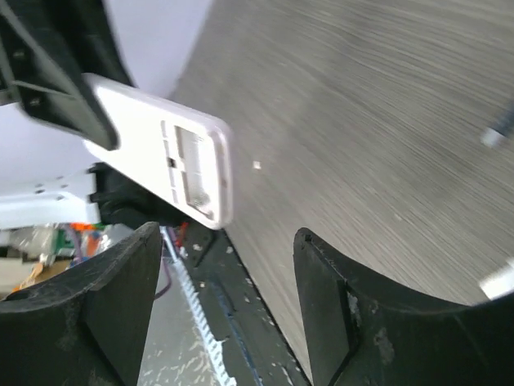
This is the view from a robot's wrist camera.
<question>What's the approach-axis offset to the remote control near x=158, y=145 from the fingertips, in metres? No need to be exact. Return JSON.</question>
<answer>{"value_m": 0.04}</answer>
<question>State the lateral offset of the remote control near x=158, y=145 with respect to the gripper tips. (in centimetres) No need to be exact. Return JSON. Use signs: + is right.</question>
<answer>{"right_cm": -3}</answer>
